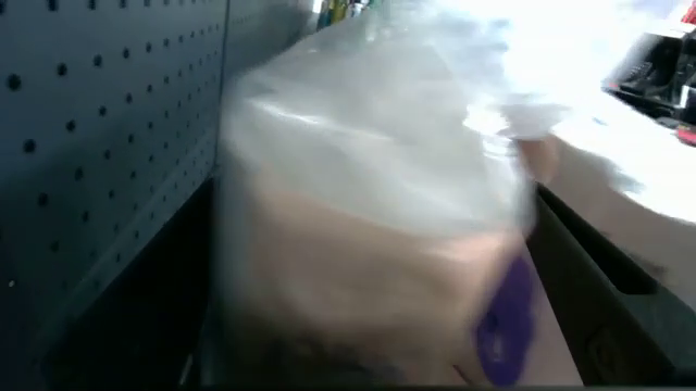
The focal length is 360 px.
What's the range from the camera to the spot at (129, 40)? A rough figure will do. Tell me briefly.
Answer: About 20 cm from the camera.
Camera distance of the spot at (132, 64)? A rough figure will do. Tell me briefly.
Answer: Close to 21 cm.
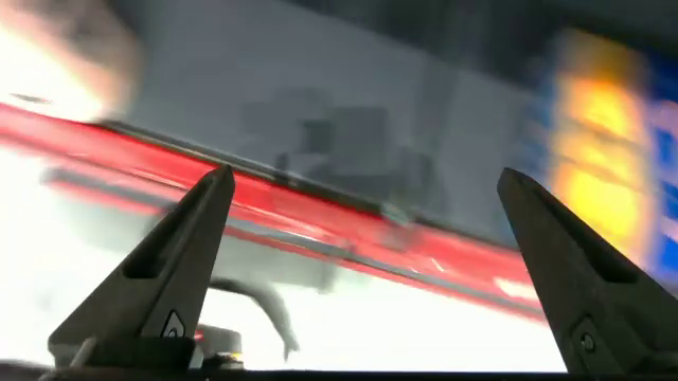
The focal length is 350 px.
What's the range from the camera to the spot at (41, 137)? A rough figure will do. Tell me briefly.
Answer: About 26 cm from the camera.
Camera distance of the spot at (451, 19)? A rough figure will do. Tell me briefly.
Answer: Close to 29 cm.
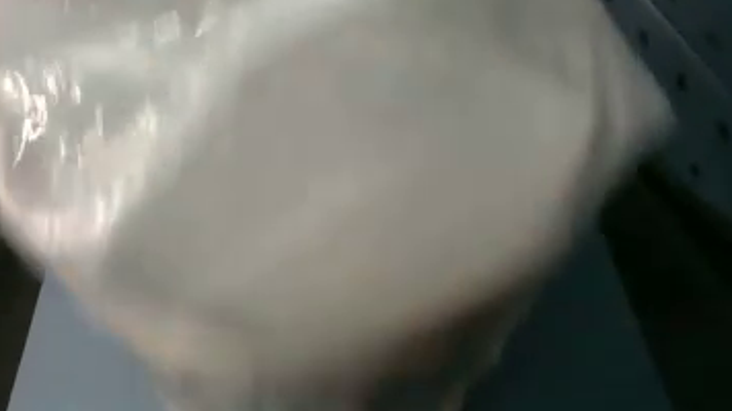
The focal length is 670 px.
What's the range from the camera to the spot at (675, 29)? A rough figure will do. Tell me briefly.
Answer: About 27 cm from the camera.
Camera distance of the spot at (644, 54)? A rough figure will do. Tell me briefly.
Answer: Close to 29 cm.
